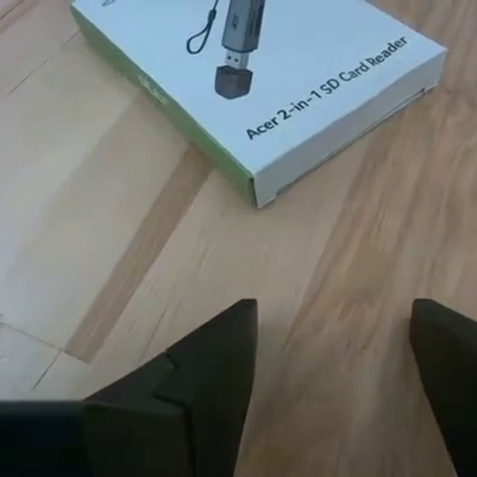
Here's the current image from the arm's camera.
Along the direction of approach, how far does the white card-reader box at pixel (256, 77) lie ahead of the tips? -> Around 4.7 cm.
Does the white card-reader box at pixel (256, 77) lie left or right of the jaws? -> Left.
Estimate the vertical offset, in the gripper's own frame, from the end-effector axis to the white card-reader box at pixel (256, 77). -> Up: 5.6 cm.
